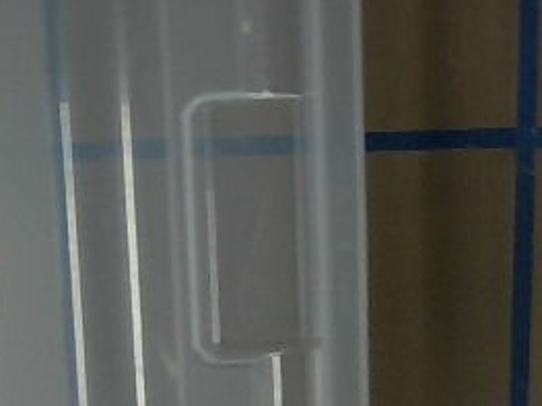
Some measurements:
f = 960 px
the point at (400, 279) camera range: 500 mm.
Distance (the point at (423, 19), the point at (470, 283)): 138 mm.
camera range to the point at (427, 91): 484 mm.
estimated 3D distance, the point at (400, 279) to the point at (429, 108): 89 mm.
